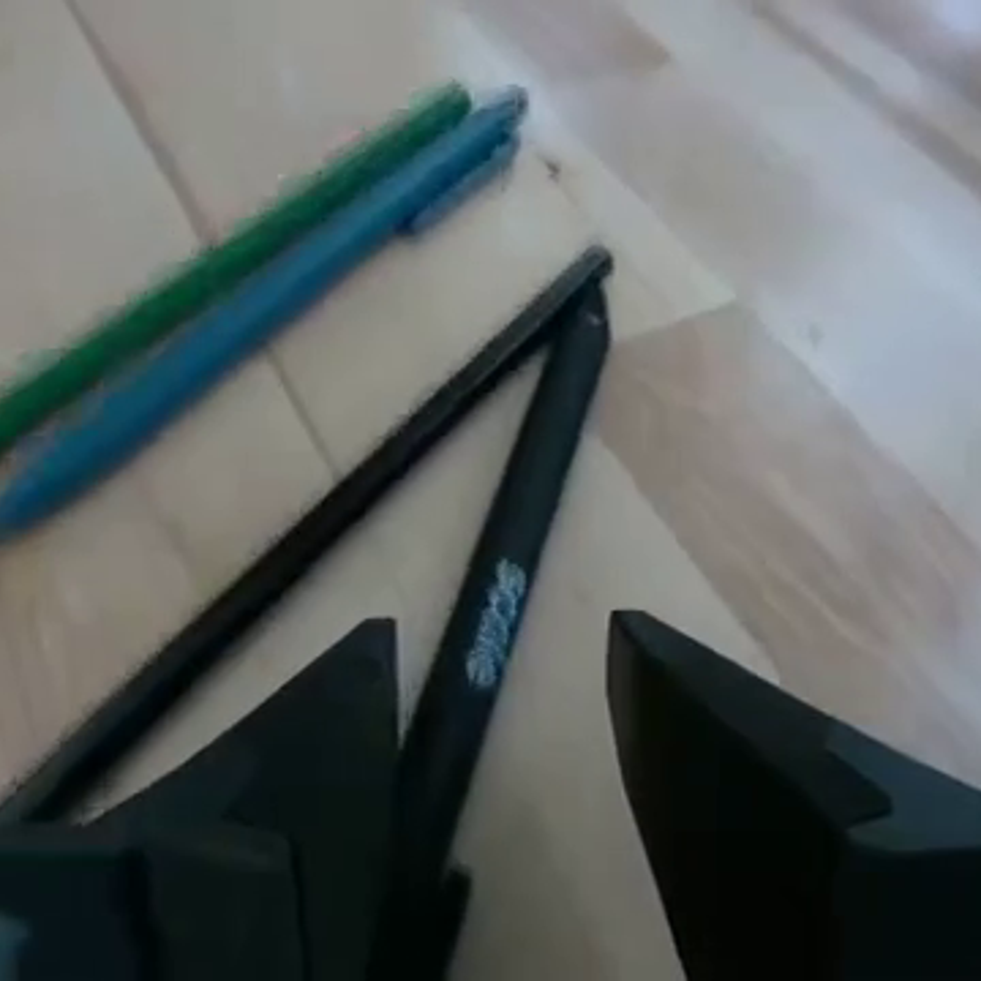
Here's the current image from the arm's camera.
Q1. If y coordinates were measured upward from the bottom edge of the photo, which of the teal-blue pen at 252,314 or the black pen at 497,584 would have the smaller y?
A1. the black pen

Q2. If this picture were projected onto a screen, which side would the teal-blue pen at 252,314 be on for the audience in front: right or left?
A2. left

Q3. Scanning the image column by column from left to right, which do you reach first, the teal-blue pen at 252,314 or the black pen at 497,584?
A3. the teal-blue pen

